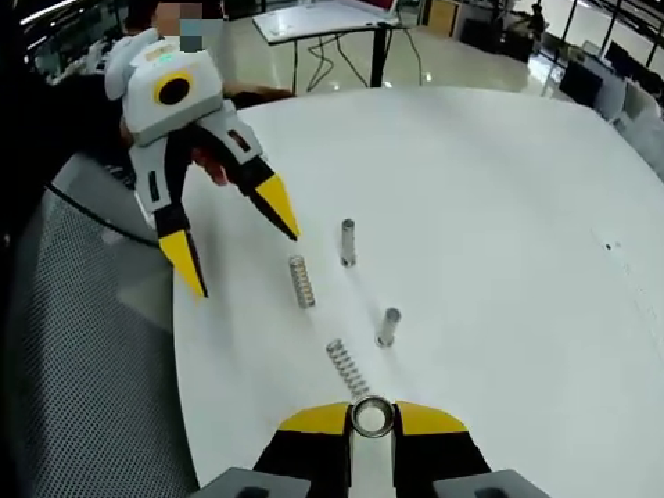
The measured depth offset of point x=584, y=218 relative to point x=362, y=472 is 6 inches.
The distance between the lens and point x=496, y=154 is 17 inches.
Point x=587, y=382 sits 8 inches from the camera.
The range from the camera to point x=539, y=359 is 9 inches.
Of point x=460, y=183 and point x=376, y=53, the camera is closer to point x=460, y=183.
